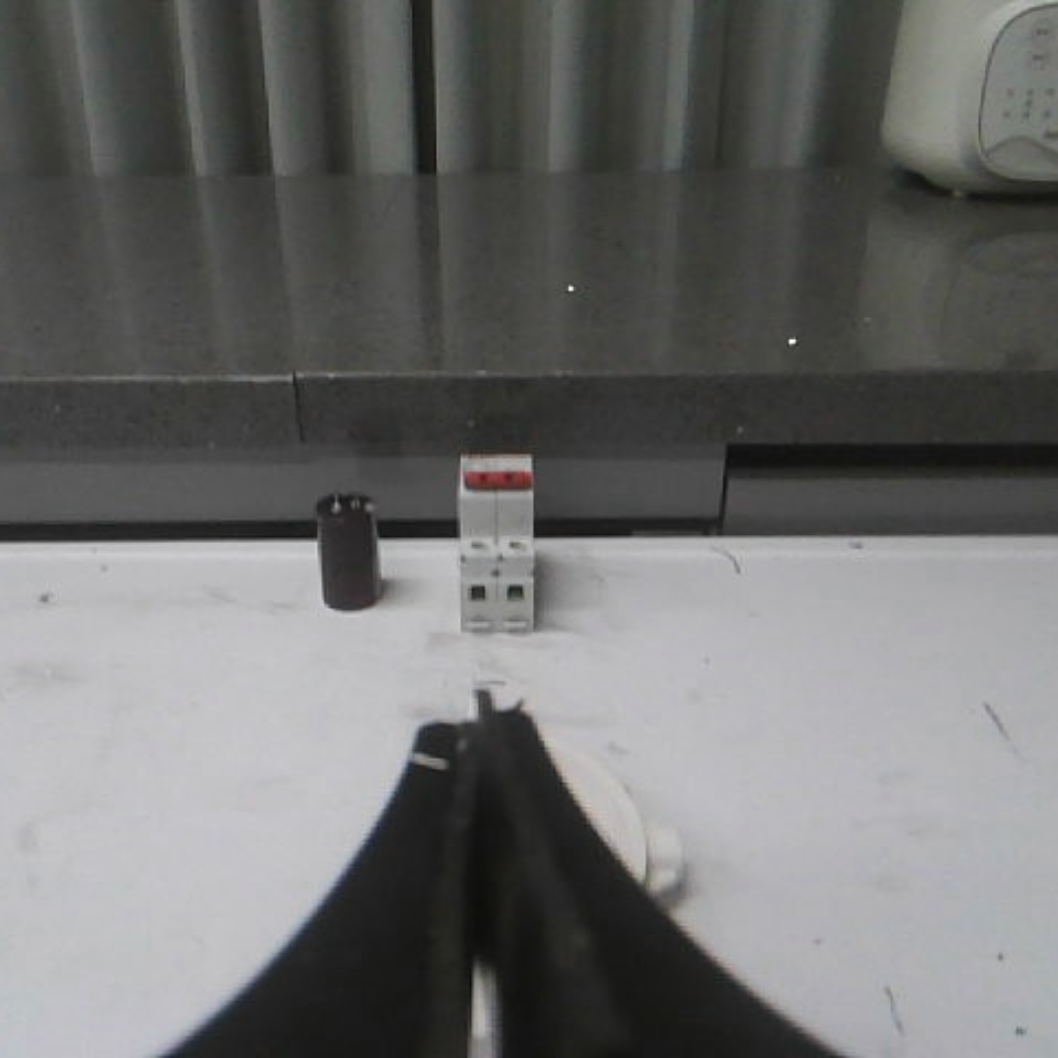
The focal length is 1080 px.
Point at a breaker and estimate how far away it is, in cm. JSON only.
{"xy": [494, 486], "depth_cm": 49.8}
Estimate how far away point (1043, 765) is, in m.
0.421
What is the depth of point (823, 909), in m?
0.361
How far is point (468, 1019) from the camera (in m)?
0.067
